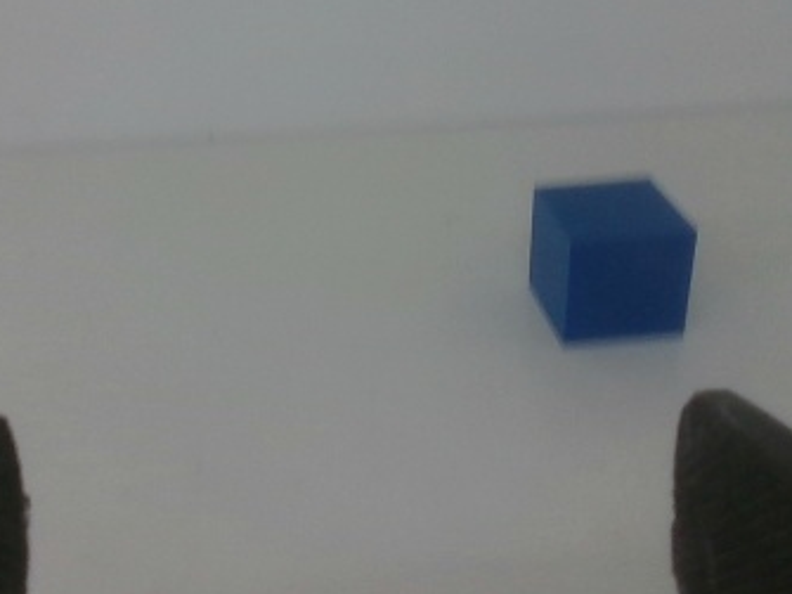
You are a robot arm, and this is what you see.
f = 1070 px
### Is the gripper currently to the right of the blue cube seen at (x=611, y=259), so that it must move left? Write 1 for yes and 0 for no.
0

### Please report the distance between the lens and the blue cube seen at (x=611, y=259). A rough figure will do. Don't use digits.
seventeen inches

